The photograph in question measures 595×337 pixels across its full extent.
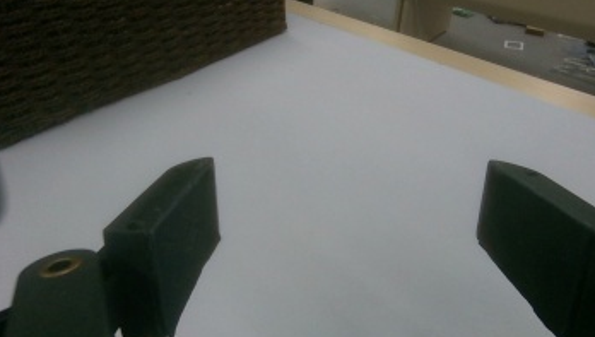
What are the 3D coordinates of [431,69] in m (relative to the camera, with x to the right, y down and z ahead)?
(0.162, -0.119, 0.435)

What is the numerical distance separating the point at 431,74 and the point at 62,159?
1.273 ft

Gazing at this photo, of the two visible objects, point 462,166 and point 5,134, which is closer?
point 462,166

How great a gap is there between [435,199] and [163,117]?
265 mm

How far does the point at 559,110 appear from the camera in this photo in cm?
36.9

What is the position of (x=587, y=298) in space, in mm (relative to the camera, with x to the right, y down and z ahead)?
(55, 25, 69)

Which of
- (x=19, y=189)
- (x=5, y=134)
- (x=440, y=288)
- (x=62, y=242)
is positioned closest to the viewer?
(x=440, y=288)

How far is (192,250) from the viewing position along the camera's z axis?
0.086 metres

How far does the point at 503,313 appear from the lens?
0.706ft

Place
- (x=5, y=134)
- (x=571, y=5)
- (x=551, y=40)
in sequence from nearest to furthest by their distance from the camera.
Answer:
1. (x=5, y=134)
2. (x=571, y=5)
3. (x=551, y=40)

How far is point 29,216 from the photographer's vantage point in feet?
0.916

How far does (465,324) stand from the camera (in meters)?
0.212

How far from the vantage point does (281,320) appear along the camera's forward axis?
21.7cm

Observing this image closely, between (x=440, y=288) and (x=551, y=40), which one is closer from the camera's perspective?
(x=440, y=288)

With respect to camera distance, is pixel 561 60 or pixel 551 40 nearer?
pixel 561 60

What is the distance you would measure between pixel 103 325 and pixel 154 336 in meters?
0.025

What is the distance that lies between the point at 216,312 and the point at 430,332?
12.3 cm

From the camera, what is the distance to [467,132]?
0.344 m

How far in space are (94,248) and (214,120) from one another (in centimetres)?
15.8

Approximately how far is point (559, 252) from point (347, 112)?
1.005ft

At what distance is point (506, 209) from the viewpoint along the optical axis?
8.9 cm

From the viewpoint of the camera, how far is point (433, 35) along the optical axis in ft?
6.732

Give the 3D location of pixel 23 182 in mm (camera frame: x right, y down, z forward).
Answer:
(-219, 11, 306)
